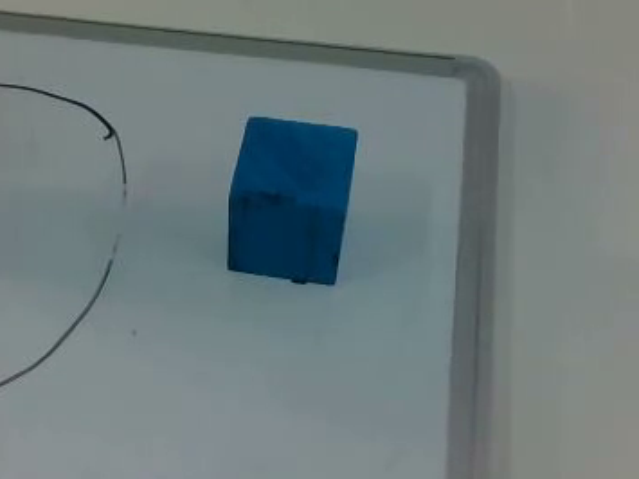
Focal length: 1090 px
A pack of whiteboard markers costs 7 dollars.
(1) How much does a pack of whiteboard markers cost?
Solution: A pack of whiteboard markers costs 7 dollars.
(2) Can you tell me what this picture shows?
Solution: A blue block sits on a whiteboard with a grey frame, next to a curved black line drawn on the left.
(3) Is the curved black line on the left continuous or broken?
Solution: Broken, with a gap
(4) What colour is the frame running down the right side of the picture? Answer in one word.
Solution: Grey
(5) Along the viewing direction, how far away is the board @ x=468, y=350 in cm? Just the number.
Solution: 47.5
